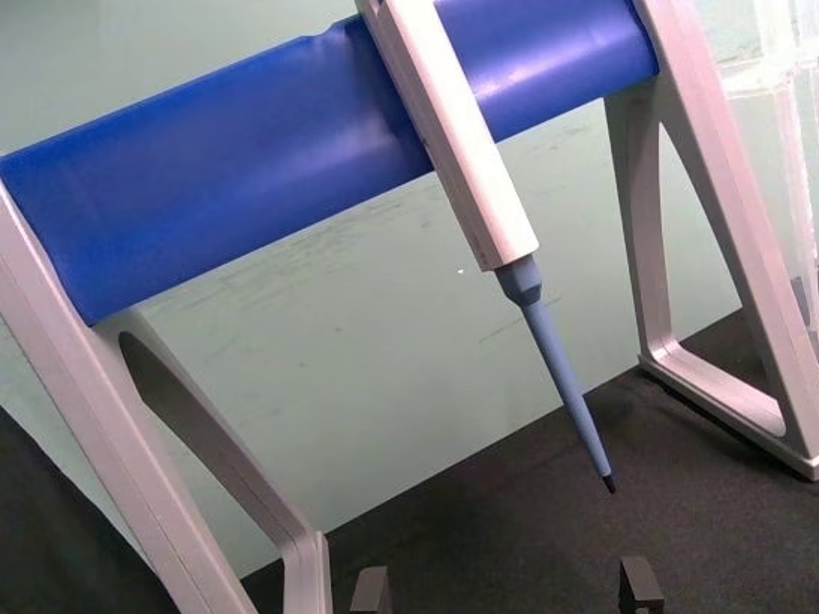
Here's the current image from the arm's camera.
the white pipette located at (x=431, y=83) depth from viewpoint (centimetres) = 21.4
